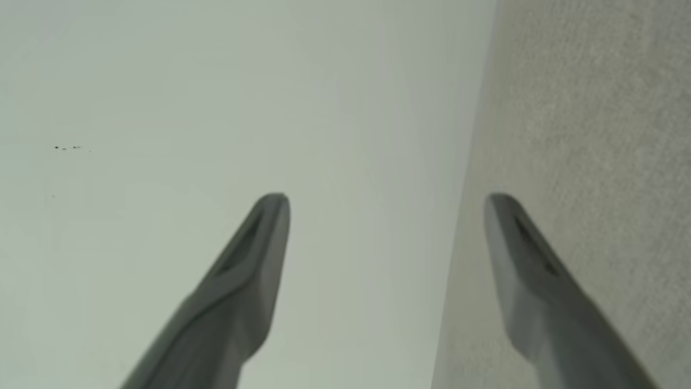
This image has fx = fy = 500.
Measure how far the surface at (40, 261) and the surface at (13, 0) are from each other.
About 399 mm.

Say which is more distant from the camera: the surface at (159, 246) or the surface at (644, 312).
Probably the surface at (159, 246).

I'd like to know which is nearer the camera: the surface at (628, 37) or the surface at (75, 89).
The surface at (628, 37) is closer.

Tell me the distance between the camera and the surface at (511, 71).
Around 293 mm.

dist the surface at (75, 89) to the surface at (159, 246)?
Best guess: 261 mm.

depth from camera for the surface at (13, 0)
I'd estimate 580 mm.

